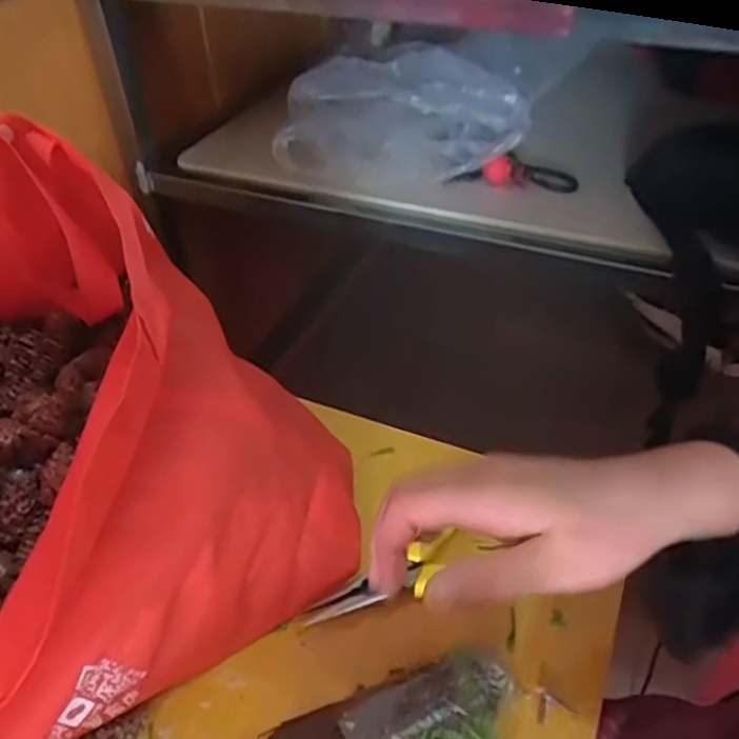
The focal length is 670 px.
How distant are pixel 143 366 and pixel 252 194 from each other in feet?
1.455

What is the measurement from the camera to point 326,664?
37.4 centimetres

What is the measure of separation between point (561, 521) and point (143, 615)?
186mm

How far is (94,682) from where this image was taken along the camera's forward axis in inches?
11.61

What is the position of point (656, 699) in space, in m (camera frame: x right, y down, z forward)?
(0.175, 0.201, 0.408)

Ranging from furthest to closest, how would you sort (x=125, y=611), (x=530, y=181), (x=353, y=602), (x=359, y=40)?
(x=359, y=40) → (x=530, y=181) → (x=353, y=602) → (x=125, y=611)

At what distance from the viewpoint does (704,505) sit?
0.913 feet

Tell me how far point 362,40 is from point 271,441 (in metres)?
0.851

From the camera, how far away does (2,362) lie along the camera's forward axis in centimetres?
43.2

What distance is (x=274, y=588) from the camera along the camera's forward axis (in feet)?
1.225

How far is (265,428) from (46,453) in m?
0.123

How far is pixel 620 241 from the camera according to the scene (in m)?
0.597

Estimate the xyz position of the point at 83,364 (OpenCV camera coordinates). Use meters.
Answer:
(-0.181, -0.003, 0.425)

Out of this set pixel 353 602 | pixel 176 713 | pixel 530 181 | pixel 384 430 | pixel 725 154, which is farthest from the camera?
pixel 530 181

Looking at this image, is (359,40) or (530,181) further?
(359,40)

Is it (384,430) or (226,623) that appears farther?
(384,430)

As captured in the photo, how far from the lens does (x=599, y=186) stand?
62.4cm

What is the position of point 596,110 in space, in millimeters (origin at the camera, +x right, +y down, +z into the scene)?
(173, -198, 511)

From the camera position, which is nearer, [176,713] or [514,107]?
[176,713]

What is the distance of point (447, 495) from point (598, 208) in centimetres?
42.2

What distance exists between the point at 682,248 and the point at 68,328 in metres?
0.490

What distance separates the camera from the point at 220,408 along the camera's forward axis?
1.203 feet

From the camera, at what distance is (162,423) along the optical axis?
345 millimetres
